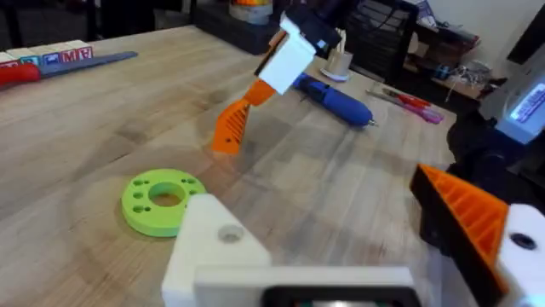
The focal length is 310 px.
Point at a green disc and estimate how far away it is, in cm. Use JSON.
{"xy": [154, 220], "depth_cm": 31.1}
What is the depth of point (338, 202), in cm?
43.6
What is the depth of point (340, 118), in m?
0.656
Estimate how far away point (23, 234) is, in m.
0.283
